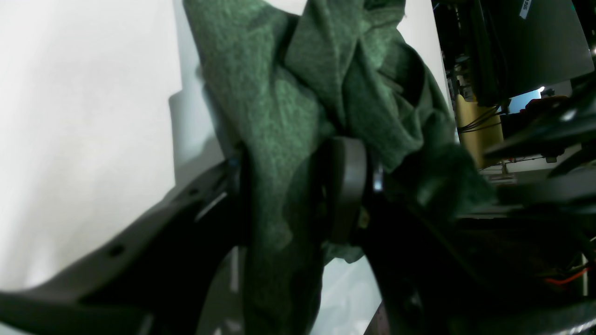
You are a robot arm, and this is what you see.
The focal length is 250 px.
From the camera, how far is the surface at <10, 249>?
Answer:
roughly 59 mm
